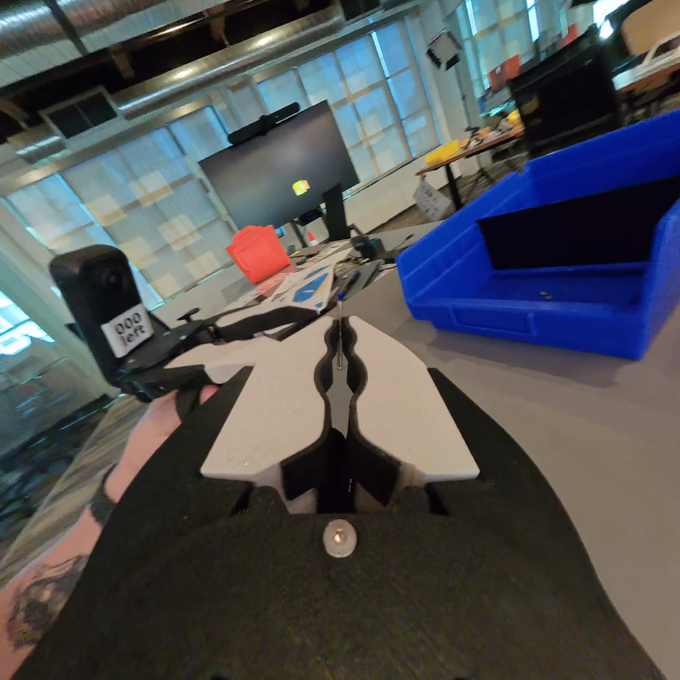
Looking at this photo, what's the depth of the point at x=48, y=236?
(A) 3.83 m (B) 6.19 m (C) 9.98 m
(A) 3.83 m
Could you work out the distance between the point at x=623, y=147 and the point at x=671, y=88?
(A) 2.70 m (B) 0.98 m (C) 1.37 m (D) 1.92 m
(D) 1.92 m
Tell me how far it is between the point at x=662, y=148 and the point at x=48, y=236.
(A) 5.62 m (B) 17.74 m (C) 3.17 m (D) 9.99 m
(A) 5.62 m
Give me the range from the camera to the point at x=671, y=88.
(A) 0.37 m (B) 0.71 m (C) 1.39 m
(C) 1.39 m
